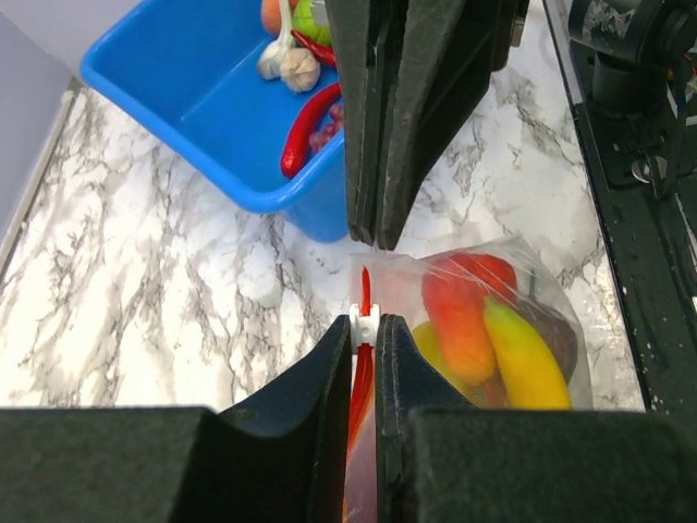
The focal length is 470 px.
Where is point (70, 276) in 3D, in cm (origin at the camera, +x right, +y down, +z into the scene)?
(-33.3, 1.8, 59.5)

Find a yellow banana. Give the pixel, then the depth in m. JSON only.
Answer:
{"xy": [518, 354], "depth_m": 0.253}

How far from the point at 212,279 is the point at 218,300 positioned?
28 mm

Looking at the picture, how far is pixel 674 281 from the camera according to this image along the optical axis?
351mm

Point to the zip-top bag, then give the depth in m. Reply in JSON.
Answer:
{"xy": [546, 286], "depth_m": 0.377}

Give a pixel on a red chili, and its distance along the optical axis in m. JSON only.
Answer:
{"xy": [306, 131], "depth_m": 0.535}

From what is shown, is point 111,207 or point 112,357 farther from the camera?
point 111,207

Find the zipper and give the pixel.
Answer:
(364,286)

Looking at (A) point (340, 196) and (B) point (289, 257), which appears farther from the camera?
(B) point (289, 257)

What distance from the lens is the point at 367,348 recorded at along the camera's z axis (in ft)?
0.460

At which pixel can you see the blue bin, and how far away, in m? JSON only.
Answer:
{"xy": [175, 98], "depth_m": 0.640}

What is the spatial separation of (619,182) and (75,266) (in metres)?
0.609

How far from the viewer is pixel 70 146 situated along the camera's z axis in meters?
0.728

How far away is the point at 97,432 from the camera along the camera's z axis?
0.035m

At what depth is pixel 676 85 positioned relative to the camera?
0.356m

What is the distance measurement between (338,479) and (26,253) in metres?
0.688

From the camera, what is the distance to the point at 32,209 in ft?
2.253

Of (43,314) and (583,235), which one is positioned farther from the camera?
(43,314)

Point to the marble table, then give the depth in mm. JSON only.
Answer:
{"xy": [143, 272], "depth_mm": 555}

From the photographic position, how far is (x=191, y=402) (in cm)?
45.5

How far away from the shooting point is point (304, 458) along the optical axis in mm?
63

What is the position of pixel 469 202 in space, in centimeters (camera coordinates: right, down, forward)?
(11.8, -5.7, 44.8)

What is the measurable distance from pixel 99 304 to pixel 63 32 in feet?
1.572
